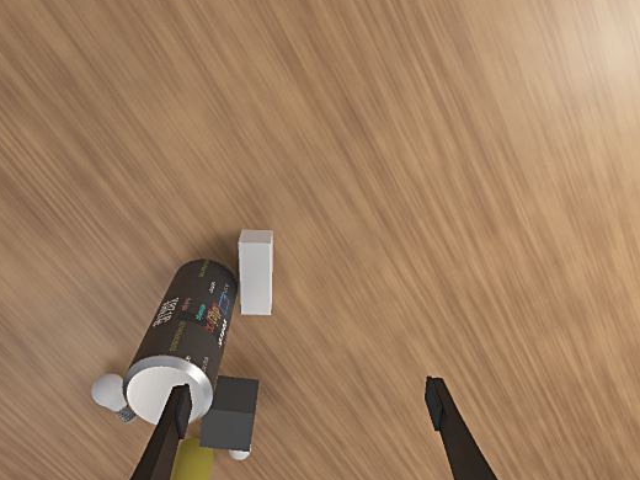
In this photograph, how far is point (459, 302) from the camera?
41.9 cm

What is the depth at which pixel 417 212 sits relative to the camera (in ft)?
1.262

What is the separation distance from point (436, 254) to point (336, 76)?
0.527 ft

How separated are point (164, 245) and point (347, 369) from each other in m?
0.196

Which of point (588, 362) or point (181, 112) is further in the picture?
point (588, 362)

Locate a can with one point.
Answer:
(184,341)

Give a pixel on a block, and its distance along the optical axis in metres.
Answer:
(255, 272), 0.371 metres

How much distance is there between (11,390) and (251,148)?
0.323 m

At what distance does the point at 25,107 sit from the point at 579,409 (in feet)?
1.767

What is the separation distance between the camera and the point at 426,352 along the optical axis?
1.442 feet

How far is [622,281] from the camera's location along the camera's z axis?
416mm

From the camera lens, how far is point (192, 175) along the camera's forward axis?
36.6cm

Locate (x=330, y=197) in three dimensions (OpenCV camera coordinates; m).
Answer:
(0.008, -0.033, 0.377)

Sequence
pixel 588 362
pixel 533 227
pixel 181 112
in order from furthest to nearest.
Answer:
pixel 588 362
pixel 533 227
pixel 181 112

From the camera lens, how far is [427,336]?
0.433 metres

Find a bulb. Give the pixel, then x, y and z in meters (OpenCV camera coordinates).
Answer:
(112, 396), at (-0.179, 0.136, 0.416)

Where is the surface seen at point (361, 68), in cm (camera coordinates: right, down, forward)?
(2.8, -11.8, 34.0)

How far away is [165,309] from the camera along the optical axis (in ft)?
1.066

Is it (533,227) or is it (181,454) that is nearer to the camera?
(533,227)

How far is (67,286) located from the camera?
0.400 metres
